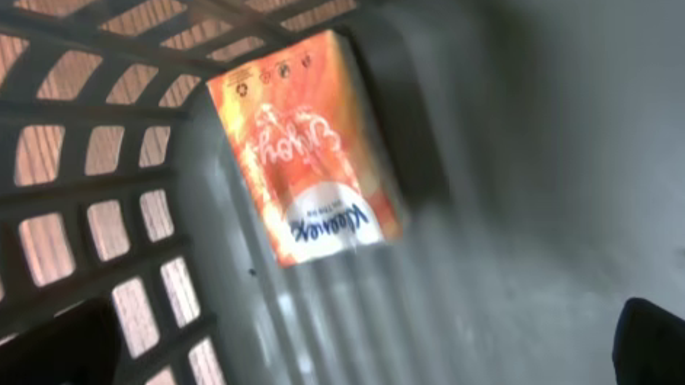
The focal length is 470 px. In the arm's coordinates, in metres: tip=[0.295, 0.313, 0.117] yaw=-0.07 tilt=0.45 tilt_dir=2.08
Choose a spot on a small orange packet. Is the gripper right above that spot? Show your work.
Small orange packet: at (290, 99)
Going straight down, the gripper lands at: (416, 225)
Gap right in the picture ≈ -0.040 m
Gap up in the picture ≈ 0.048 m
Picture right, in the arm's axes = (cos(yaw), sin(yaw)) = (cos(-0.07), sin(-0.07)) = (0.998, -0.070)
Picture up, in the arm's axes = (-sin(yaw), cos(yaw)) = (0.070, 0.998)
Move = gap right × picture right + gap up × picture up = -0.040 × (0.998, -0.070) + 0.048 × (0.070, 0.998) = (-0.037, 0.051) m
New position = tip + move = (0.295, 0.313) + (-0.037, 0.051) = (0.258, 0.364) m
Length of the move = √((-0.037)² + 0.051²) = 0.063 m
Lined up (within 0.02 m)? 0.063 ≥ 0.02, so no
